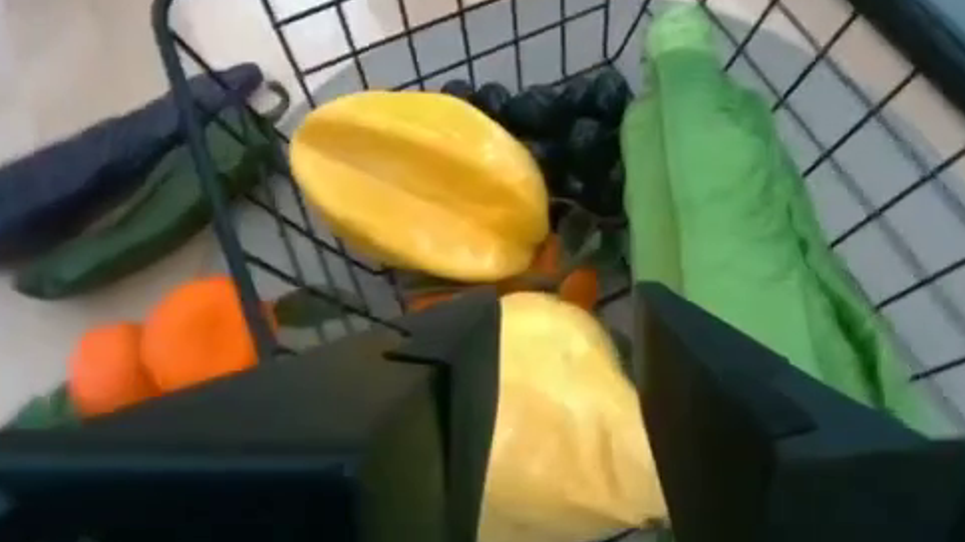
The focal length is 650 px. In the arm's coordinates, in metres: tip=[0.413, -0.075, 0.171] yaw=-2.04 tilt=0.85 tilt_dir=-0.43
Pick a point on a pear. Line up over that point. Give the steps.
Pear: at (555, 433)
Going straight down, the gripper lands at: (552, 404)
Offset right in the picture ≈ 0.000 m
Offset up in the picture ≈ -0.008 m
Picture right, in the arm's axes = (cos(yaw), sin(yaw)) = (cos(-2.04), sin(-2.04)) = (-0.452, -0.892)
Picture up, in the arm's axes = (-sin(yaw), cos(yaw)) = (0.892, -0.452)
Move = offset right × picture right + offset up × picture up = 0.000 × (-0.452, -0.892) + (-0.008) × (0.892, -0.452) = (-0.007, 0.004) m
Target = tip + move = (0.413, -0.075) + (-0.007, 0.004) = (0.406, -0.071) m
Length of the move = √((-0.007)² + 0.004²) = 0.008 m
Lined up before the move (within 0.02 m)? 0.008 < 0.02, so yes
